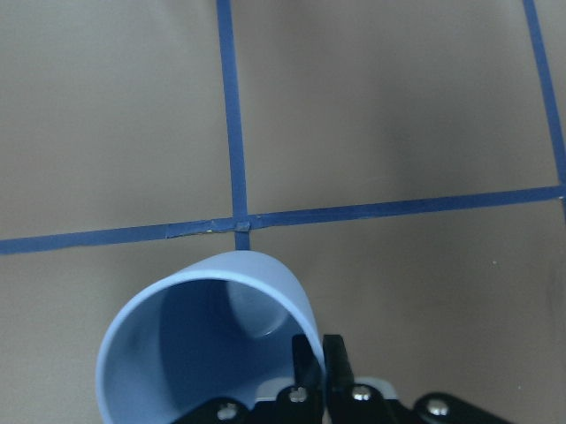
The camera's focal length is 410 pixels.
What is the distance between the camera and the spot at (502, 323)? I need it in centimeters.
Around 28.5cm.
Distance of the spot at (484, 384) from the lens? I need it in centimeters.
Around 28.0cm.
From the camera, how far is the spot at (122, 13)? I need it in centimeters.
Around 28.7cm.
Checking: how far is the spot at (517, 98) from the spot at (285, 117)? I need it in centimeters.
Around 17.5cm.
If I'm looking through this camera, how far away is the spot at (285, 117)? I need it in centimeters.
Around 28.9cm.
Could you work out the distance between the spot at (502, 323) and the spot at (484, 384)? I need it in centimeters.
Around 4.4cm.
